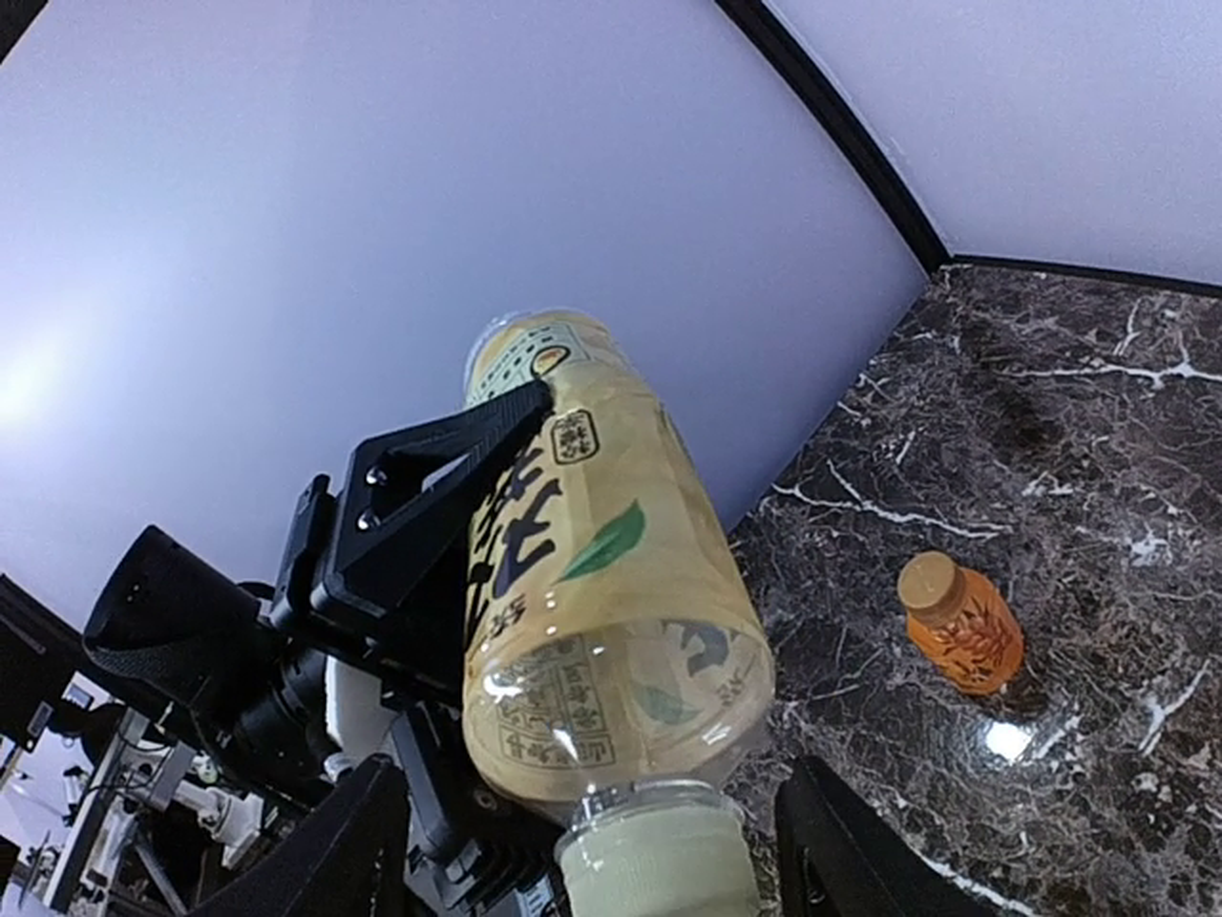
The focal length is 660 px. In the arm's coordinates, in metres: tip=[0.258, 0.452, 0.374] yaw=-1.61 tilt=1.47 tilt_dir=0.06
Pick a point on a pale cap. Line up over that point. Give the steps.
Pale cap: pixel (659, 862)
Going straight down, the gripper lands at: (604, 796)
Error right in the image ≈ 0.007 m
Error up in the image ≈ -0.013 m
Image right, in the arm's axes = (cos(yaw), sin(yaw)) = (cos(-1.61), sin(-1.61)) = (-0.039, -0.999)
Image up, in the arm's axes = (-sin(yaw), cos(yaw)) = (0.999, -0.039)
Move = error right · image right + error up · image up = 0.007 · (-0.039, -0.999) + (-0.013) · (0.999, -0.039) = (-0.013, -0.006) m
Goal = tip + move = (0.258, 0.452) + (-0.013, -0.006) = (0.245, 0.446) m
Distance to move = √((-0.013)² + (-0.006)²) = 0.014 m
Already lined up (within 0.02 m)? 0.014 < 0.02, so yes
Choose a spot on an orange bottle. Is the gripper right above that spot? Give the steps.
Orange bottle: pixel (965, 619)
Going straight down, the gripper lands at: (604, 796)
Error right in the image ≈ 0.040 m
Error up in the image ≈ 0.179 m
Image right, in the arm's axes = (cos(yaw), sin(yaw)) = (cos(-1.61), sin(-1.61)) = (-0.039, -0.999)
Image up, in the arm's axes = (-sin(yaw), cos(yaw)) = (0.999, -0.039)
Move = error right · image right + error up · image up = 0.040 · (-0.039, -0.999) + 0.179 · (0.999, -0.039) = (0.177, -0.047) m
Goal = tip + move = (0.258, 0.452) + (0.177, -0.047) = (0.435, 0.405) m
Distance to move = √(0.177² + (-0.047)²) = 0.183 m
Lined up (within 0.02 m)? 0.183 ≥ 0.02, so no
